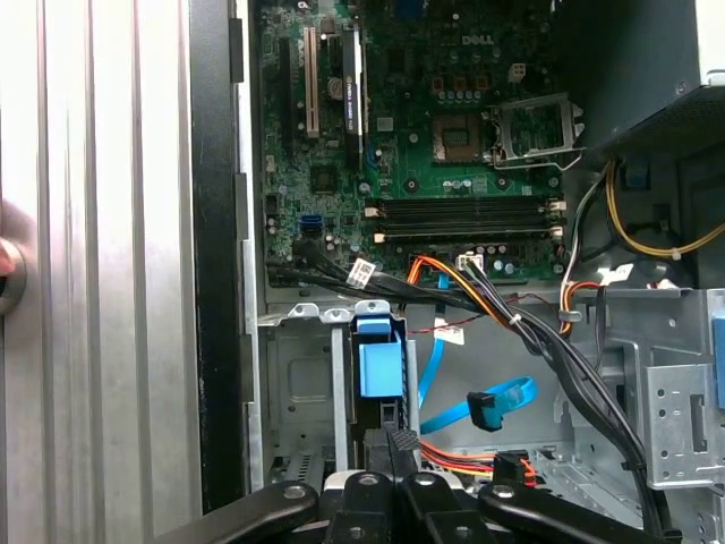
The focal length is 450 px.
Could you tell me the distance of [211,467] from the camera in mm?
202

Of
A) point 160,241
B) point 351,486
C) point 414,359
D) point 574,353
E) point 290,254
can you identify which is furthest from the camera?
point 160,241

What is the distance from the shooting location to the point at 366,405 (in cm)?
22.7

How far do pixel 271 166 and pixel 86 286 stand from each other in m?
0.188

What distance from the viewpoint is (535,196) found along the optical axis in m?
0.364

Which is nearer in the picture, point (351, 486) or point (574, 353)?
point (351, 486)

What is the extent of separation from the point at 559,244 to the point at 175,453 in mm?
364

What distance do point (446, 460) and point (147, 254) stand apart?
0.288 metres

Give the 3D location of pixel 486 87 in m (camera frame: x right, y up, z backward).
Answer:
(0.105, 0.156, -0.369)

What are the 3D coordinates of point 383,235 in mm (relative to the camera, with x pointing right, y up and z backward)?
(18, 32, -346)

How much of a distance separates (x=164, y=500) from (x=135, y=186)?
0.873 ft

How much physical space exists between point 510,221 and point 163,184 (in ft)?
0.956

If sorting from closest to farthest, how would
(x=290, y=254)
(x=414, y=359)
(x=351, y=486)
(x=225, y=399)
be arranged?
(x=351, y=486) < (x=225, y=399) < (x=414, y=359) < (x=290, y=254)

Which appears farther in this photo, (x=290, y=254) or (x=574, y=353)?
(x=290, y=254)

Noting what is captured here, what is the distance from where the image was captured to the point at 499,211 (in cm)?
36.2

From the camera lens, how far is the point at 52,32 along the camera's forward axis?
38.7 centimetres

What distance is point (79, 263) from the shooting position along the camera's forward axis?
0.379m

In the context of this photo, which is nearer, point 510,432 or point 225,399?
point 225,399

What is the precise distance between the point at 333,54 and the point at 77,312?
0.302 metres

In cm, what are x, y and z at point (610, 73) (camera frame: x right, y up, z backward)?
(17.3, 14.1, -30.8)

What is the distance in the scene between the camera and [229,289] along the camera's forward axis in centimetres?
20.6

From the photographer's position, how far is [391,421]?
22.8cm

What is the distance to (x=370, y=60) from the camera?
0.371 m
